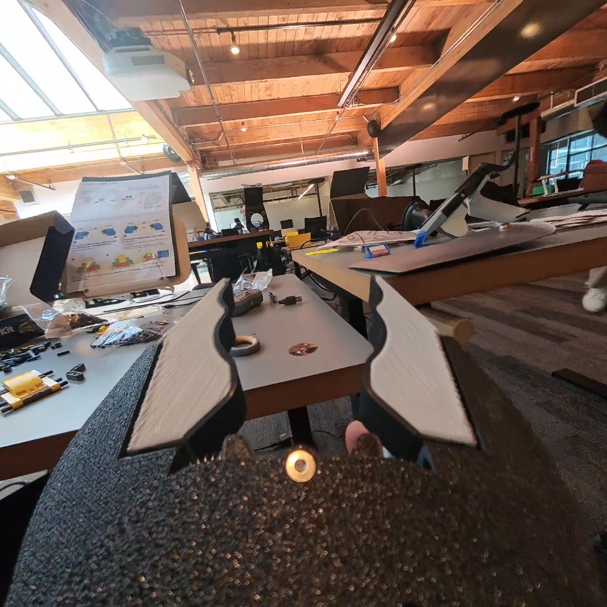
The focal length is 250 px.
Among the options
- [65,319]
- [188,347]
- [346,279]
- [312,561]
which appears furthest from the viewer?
[65,319]

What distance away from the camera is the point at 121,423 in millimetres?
63

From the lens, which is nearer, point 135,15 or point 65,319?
point 65,319

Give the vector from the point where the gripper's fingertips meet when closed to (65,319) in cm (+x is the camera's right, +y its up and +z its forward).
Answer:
(-51.5, -4.8, 40.0)

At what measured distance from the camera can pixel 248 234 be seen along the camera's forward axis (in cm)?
192.7

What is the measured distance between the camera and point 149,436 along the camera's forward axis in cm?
6.1

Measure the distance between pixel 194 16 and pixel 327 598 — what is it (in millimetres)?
4049

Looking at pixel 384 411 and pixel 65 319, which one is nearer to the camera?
pixel 384 411

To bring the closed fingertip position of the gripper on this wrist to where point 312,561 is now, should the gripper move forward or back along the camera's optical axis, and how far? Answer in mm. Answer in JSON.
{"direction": "back", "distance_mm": 113}

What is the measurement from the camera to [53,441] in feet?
0.710

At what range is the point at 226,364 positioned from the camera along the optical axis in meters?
0.080

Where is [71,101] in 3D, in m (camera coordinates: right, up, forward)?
(-4.182, 3.634, 4.592)

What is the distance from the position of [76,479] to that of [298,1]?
4308mm

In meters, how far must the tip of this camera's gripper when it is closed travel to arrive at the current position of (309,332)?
0.209

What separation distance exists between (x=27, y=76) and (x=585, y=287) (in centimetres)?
766.3

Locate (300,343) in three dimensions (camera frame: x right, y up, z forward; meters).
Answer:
(-0.003, -0.050, 0.318)

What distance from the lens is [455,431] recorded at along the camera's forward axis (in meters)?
0.062

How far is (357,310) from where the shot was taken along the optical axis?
61.4 centimetres

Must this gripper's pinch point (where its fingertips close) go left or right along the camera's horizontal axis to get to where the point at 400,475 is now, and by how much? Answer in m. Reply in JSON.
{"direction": "right", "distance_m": 0.020}

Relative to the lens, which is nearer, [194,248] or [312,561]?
[312,561]

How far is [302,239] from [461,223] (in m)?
1.865

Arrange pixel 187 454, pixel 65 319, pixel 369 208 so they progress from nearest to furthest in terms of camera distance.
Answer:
pixel 187 454
pixel 65 319
pixel 369 208

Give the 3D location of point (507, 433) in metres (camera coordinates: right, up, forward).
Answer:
(0.050, -0.032, 0.062)

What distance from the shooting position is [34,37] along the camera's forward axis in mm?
3364

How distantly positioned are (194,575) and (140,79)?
383.3 cm

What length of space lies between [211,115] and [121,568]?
6.311 meters

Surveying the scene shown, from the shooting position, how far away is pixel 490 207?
1.420ft
